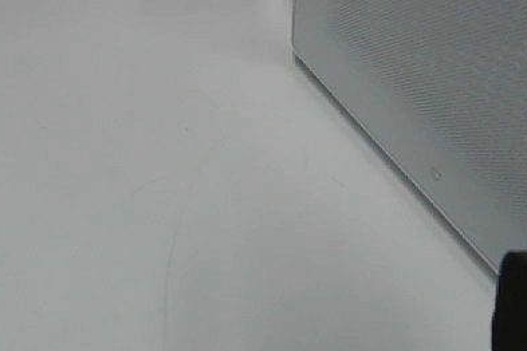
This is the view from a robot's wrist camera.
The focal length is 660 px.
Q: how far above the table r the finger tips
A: 0.249 meters
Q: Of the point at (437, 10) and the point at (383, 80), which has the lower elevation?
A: the point at (383, 80)
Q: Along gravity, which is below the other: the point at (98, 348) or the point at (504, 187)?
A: the point at (98, 348)
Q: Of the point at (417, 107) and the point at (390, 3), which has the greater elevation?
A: the point at (390, 3)
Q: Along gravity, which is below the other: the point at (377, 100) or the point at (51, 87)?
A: the point at (51, 87)
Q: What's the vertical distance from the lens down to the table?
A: 0.361 meters
